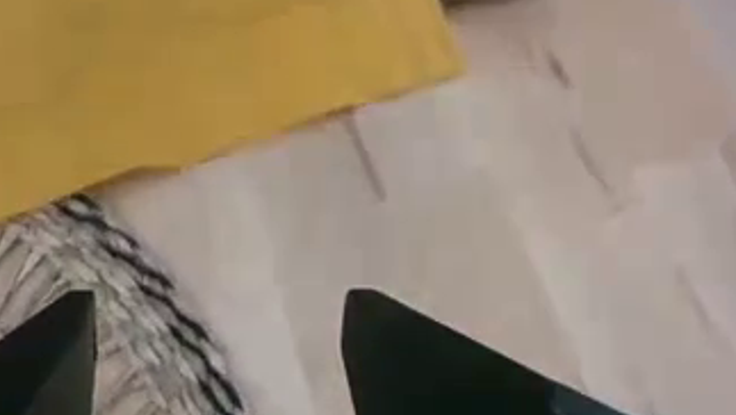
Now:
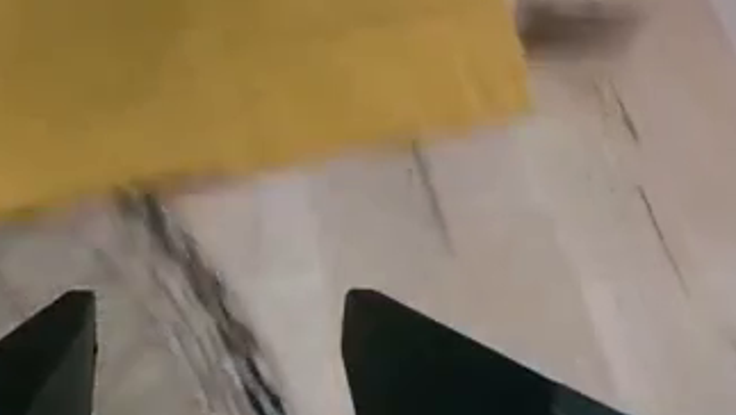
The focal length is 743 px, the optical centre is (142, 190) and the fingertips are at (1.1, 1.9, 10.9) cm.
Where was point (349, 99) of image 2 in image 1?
[279, 81]
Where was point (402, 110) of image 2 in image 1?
[332, 86]
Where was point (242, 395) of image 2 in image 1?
[198, 389]
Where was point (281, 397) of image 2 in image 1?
[237, 388]
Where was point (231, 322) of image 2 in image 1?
[181, 317]
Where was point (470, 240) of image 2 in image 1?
[411, 208]
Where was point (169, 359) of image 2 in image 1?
[123, 359]
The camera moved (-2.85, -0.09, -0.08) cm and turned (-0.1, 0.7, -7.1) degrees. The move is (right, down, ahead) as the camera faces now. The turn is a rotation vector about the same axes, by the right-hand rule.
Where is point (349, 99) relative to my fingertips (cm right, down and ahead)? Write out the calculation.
In image 1: (279, 81)
Lens distortion: small
Without the rotation = (279, 81) rotated by (0.1, -0.7, 7.1) degrees = (282, 97)
Parallax in x = 282 - 349 = -67 px
Pixels from centre = 282 - 142 = 140 px
Depth = (focal length * move right - pixels from centre * move ahead) / parallax = (743 * (-2.85) - 140 * (-0.08)) / (-67) = (-2117.55 - (-11.2)) / (-67) = -2106.35 / (-67) = 31.4 cm
Right of the camera = (x - centre x) * depth / focal length = (349 - 142) * 31.4 / 743 = 8.7 cm
Down from the camera = (y - centre y) * depth / focal length = (99 - 190) * 31.4 / 743 = -3.8 cm
Offset = (right, down, depth) - fingertips = (8.7, -3.8, 31.4) - (1.1, 1.9, 10.9) = (7.6, -5.7, 20.5) cm
Would closing now pinch that exact spot? no
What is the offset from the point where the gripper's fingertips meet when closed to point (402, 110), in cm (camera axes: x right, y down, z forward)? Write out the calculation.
In image 1: (332, 86)
Lens distortion: small
Without the rotation = (332, 86) rotated by (0.1, -0.7, 7.1) degrees = (334, 109)
Parallax in x = 334 - 402 = -68 px
Pixels from centre = 334 - 142 = 192 px
Depth = (focal length * move right - pixels from centre * move ahead) / parallax = (743 * (-2.85) - 192 * (-0.08)) / (-68) = (-2117.55 - (-15.36)) / (-68) = -2102.19 / (-68) = 30.9 cm
Right of the camera = (x - centre x) * depth / focal length = (402 - 142) * 30.9 / 743 = 10.8 cm
Down from the camera = (y - centre y) * depth / focal length = (110 - 190) * 30.9 / 743 = -3.3 cm
Offset = (right, down, depth) - fingertips = (10.8, -3.3, 30.9) - (1.1, 1.9, 10.9) = (9.7, -5.2, 20.0) cm
Would closing now pinch that exact spot? no
